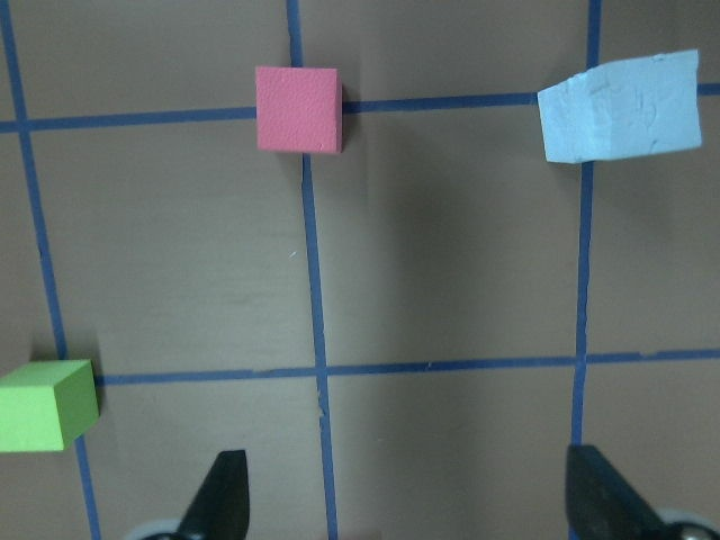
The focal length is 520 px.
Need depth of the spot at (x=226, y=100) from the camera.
441 mm

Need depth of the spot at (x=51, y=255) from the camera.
470 mm

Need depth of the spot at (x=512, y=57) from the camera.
431 mm

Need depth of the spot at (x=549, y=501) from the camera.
511 mm

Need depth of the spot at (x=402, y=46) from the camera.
431 mm

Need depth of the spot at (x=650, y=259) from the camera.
463 mm

